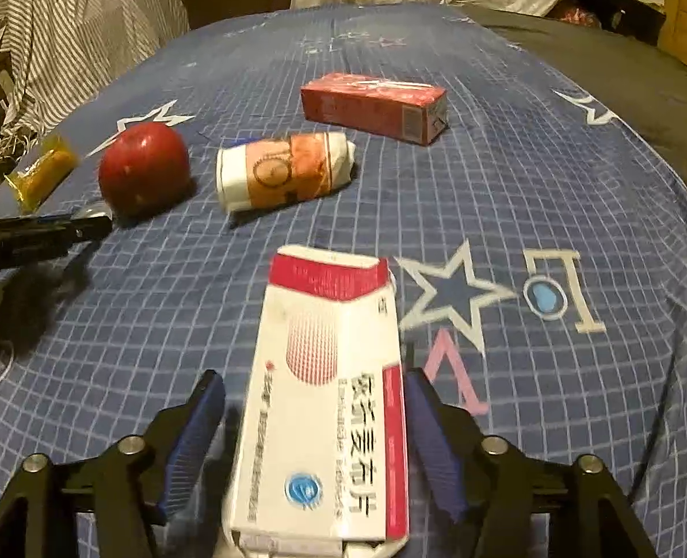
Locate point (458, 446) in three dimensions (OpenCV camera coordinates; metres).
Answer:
(0.029, 0.041, 0.078)

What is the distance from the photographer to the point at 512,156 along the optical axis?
0.797ft

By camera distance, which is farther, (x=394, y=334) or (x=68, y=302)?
(x=68, y=302)

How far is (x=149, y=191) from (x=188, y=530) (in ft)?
0.69

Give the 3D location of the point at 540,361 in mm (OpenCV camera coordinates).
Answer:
(89, 36, 139)

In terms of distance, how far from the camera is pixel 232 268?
0.604 feet

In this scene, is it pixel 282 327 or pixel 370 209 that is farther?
pixel 370 209

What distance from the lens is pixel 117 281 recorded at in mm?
186

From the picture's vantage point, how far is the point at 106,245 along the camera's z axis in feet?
0.70

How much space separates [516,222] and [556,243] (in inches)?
1.11

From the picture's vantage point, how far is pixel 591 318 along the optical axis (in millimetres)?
149

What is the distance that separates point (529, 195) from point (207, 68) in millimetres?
539

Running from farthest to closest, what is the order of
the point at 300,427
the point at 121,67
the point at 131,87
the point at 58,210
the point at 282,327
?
1. the point at 121,67
2. the point at 131,87
3. the point at 58,210
4. the point at 282,327
5. the point at 300,427

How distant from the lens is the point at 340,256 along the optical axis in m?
0.15

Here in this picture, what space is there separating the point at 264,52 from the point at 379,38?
198mm

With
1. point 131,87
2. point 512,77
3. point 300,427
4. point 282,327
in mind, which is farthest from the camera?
point 131,87

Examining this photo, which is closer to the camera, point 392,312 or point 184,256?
point 392,312

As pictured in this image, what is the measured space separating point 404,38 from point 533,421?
0.61 meters

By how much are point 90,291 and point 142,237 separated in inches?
2.10

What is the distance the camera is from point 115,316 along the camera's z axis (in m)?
0.17

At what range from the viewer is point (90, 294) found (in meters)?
0.18

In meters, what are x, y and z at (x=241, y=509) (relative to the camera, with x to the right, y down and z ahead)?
(-0.028, 0.067, 0.084)

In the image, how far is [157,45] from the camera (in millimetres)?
1290
